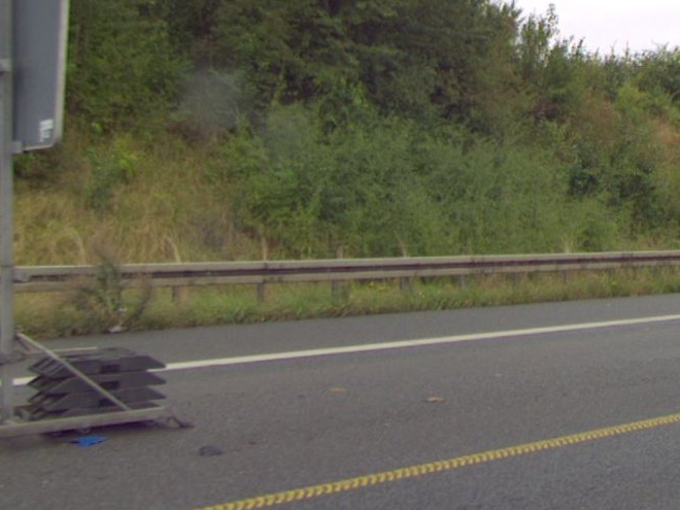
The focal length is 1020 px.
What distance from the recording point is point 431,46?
26.3 metres

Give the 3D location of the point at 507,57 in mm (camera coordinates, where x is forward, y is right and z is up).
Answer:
(28906, 4837, 5453)

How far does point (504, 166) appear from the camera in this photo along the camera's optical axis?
22.0 meters

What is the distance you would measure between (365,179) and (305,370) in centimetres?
1147

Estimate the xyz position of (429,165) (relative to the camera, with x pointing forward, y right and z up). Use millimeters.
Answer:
(22583, 2014, 1908)

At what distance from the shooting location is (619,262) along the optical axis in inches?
748

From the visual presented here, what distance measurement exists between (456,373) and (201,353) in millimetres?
2736

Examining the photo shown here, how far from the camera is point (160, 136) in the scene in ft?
70.4

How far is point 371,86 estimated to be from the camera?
2456 cm

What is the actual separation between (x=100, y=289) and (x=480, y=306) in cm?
607

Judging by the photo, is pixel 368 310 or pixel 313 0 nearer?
pixel 368 310

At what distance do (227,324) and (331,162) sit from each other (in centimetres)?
706

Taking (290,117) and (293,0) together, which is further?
(293,0)

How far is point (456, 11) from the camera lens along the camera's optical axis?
2611cm

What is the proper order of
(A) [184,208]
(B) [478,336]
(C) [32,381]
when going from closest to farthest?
(C) [32,381] → (B) [478,336] → (A) [184,208]

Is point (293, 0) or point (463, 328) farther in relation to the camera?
point (293, 0)

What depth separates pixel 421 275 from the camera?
686 inches

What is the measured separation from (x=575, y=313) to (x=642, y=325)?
5.25 feet

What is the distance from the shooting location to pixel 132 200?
19182 mm

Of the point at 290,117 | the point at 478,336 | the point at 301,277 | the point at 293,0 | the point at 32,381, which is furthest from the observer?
the point at 293,0

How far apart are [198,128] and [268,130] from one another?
1.53 metres

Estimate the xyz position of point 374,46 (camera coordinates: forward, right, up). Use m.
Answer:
(23.05, 0.81, 4.54)

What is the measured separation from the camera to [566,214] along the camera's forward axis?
21.4 meters
